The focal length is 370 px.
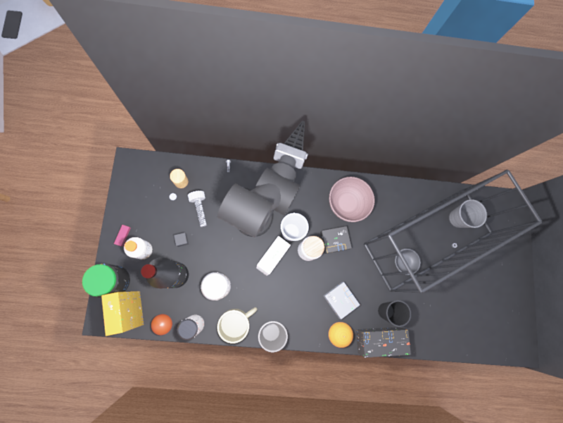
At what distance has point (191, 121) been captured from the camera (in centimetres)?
128.3

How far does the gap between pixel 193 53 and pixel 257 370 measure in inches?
53.29

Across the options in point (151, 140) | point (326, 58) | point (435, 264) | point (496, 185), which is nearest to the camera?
point (326, 58)

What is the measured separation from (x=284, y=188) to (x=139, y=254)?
1.474ft

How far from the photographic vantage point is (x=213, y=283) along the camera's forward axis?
0.987 meters

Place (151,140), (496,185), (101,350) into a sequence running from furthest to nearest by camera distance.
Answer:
1. (496,185)
2. (101,350)
3. (151,140)

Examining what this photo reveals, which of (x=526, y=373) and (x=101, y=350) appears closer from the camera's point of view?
(x=101, y=350)

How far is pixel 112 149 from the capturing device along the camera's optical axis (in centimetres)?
181.0

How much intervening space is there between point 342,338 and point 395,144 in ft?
2.348

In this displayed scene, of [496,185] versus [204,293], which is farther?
[496,185]

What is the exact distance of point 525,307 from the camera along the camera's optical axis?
1156mm

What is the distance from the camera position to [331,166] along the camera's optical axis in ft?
5.298

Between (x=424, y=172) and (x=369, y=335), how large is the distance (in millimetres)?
855

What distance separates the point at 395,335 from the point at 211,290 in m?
0.535

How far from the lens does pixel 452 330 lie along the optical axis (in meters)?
1.124

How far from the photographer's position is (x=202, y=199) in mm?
1131

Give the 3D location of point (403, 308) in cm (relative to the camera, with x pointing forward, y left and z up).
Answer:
(105.4, -35.2, -27.9)

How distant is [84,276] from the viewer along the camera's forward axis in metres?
0.951

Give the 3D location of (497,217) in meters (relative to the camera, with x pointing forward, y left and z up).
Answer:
(1.209, -0.717, -0.020)

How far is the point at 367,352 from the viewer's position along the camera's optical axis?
1.023 meters

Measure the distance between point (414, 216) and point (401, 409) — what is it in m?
0.961

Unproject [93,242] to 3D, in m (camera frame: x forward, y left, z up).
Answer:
(1.714, 0.884, -0.147)
